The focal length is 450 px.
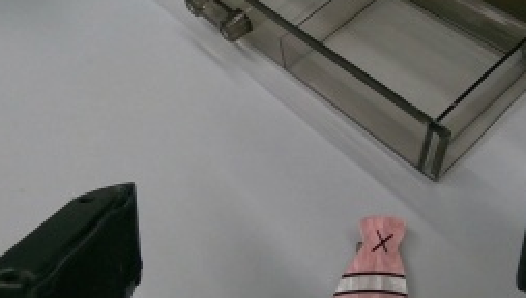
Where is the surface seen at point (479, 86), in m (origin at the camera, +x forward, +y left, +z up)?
(0.140, -0.068, 0.020)

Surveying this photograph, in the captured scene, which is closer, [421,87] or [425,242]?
[425,242]

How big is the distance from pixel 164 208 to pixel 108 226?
89 millimetres

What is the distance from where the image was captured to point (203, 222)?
6.30 inches

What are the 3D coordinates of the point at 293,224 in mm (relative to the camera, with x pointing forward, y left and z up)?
(154, -10, -26)

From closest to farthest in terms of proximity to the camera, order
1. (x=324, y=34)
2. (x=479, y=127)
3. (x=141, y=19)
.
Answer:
(x=479, y=127), (x=324, y=34), (x=141, y=19)

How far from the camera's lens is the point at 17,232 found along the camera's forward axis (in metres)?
0.170

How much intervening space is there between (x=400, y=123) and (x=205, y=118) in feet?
0.261

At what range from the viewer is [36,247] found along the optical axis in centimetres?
6.7

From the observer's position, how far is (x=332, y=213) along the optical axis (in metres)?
0.154

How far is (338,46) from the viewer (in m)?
0.196

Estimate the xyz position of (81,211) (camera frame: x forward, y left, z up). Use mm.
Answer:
(79, 31, -11)

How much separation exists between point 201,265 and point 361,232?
0.055m

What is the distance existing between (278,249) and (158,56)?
4.37 inches

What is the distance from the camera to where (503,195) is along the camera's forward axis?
14.8cm

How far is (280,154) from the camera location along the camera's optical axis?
0.561 ft

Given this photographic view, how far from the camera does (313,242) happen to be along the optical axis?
149mm

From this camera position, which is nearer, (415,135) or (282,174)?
(415,135)

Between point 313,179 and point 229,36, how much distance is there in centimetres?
7.1

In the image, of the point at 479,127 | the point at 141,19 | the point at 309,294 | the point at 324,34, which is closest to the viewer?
the point at 309,294

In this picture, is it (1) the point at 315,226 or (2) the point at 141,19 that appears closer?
(1) the point at 315,226

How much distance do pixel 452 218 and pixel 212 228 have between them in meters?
0.082

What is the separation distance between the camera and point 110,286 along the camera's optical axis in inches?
3.07
